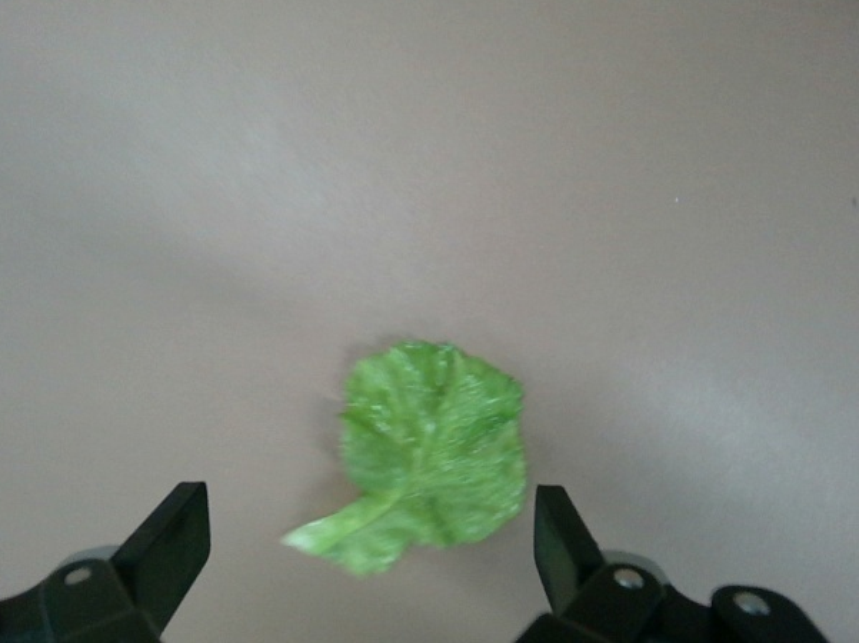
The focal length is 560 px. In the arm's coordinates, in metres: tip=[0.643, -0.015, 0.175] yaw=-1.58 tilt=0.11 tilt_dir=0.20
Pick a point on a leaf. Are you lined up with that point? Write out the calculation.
Leaf: pixel (432, 446)
Going straight down, the gripper lands at: (396, 415)
Offset right in the image ≈ 0.021 m
Offset up in the image ≈ -0.020 m
Image right, in the arm's axes = (cos(yaw), sin(yaw)) = (cos(-1.58), sin(-1.58)) = (-0.009, -1.000)
Image up, in the arm's axes = (-sin(yaw), cos(yaw)) = (1.000, -0.009)
Move = offset right × image right + offset up × image up = 0.021 × (-0.009, -1.000) + (-0.020) × (1.000, -0.009) = (-0.020, -0.021) m
Target = tip + move = (0.643, -0.015) + (-0.020, -0.021) = (0.623, -0.036) m
Distance to move = √((-0.020)² + (-0.021)²) = 0.029 m
Lined up (within 0.02 m)? 0.029 ≥ 0.02, so no
